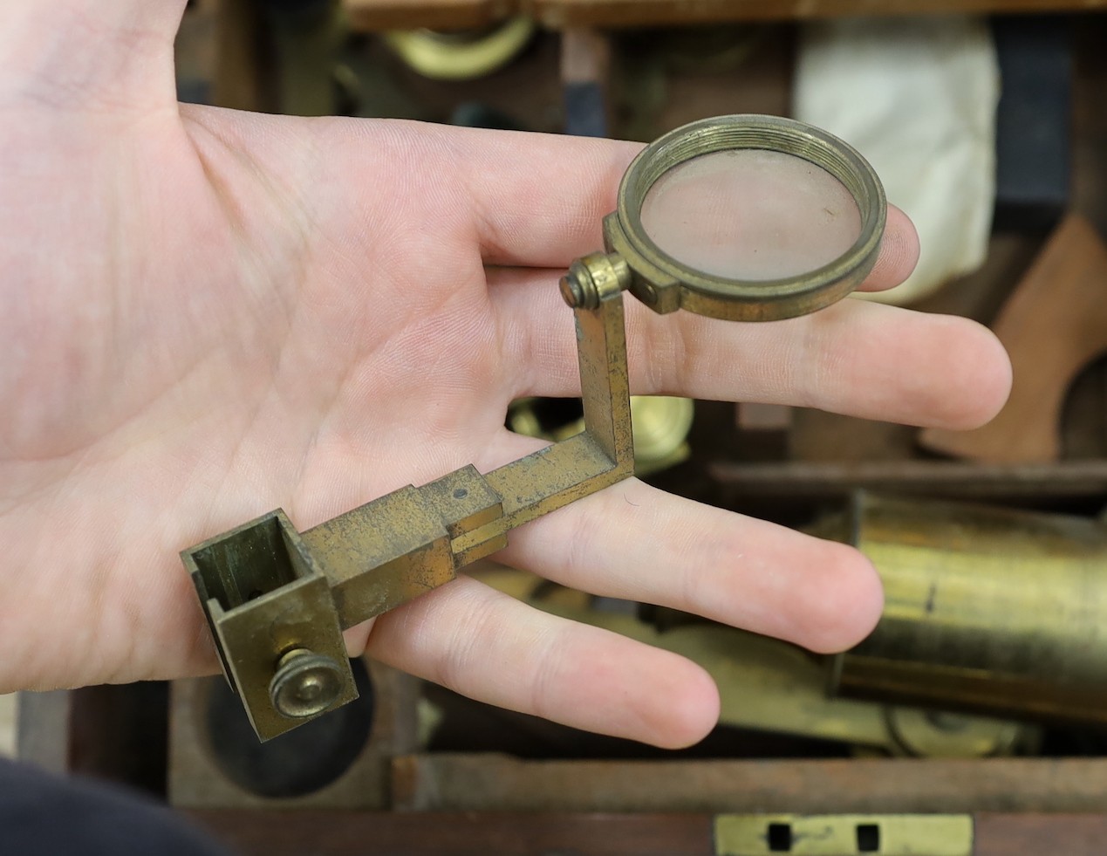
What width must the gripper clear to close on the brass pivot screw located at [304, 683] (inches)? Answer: My estimate is 0.5 inches.
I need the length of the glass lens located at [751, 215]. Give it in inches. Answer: That's around 1.5 inches.
